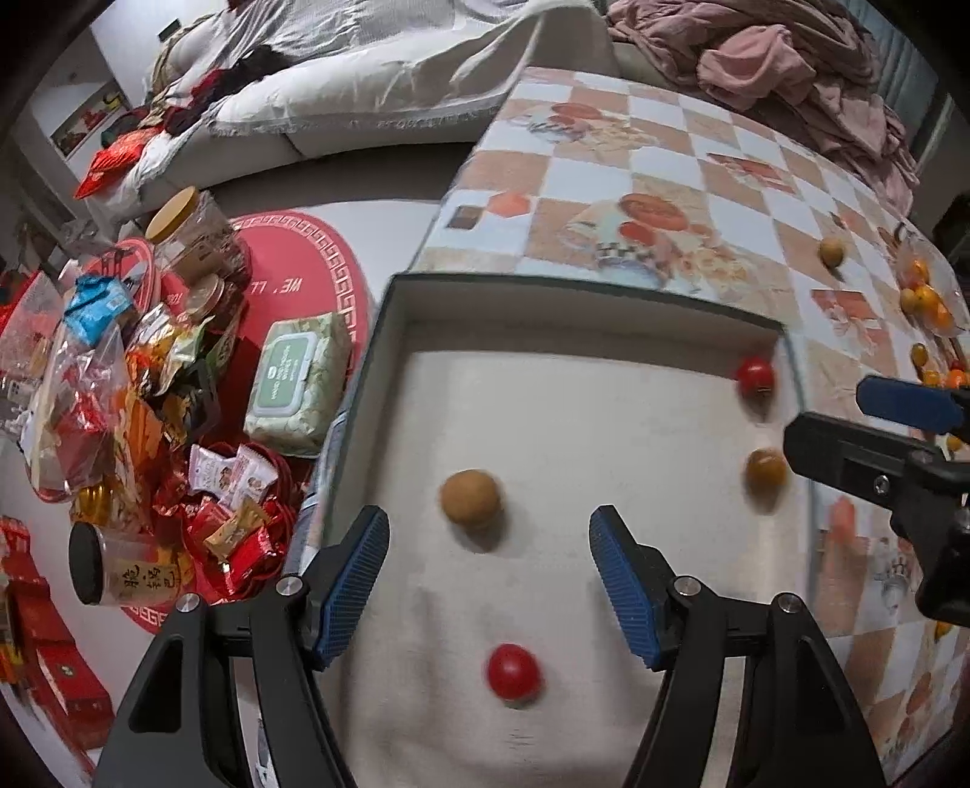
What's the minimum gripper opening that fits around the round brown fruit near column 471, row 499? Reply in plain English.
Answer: The span of the round brown fruit near column 471, row 499 from edge to edge is 1.0 inches.
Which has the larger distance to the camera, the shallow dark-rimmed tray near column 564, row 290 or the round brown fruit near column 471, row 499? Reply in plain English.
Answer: Between the round brown fruit near column 471, row 499 and the shallow dark-rimmed tray near column 564, row 290, the one that lies farther from the camera is the shallow dark-rimmed tray.
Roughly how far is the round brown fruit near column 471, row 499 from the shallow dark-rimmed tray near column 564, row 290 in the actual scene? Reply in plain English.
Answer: Taking depth into account, the round brown fruit near column 471, row 499 and the shallow dark-rimmed tray near column 564, row 290 are 4.0 inches apart.
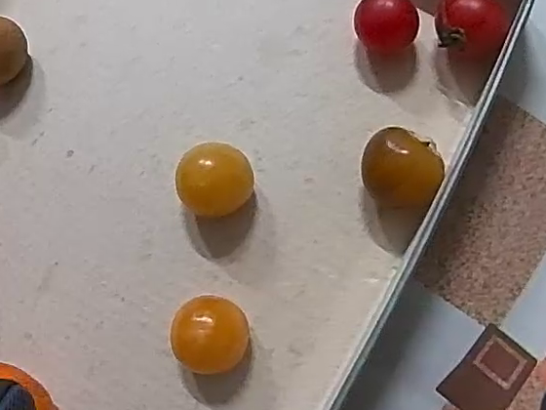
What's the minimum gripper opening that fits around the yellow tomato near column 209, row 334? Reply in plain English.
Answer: The span of the yellow tomato near column 209, row 334 from edge to edge is 0.9 inches.
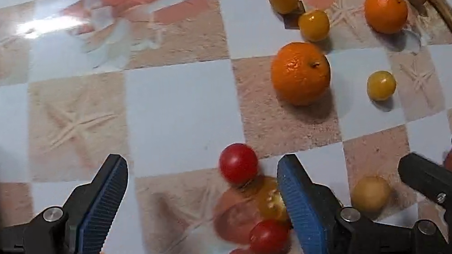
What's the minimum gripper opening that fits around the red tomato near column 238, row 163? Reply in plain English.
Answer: The span of the red tomato near column 238, row 163 from edge to edge is 0.8 inches.
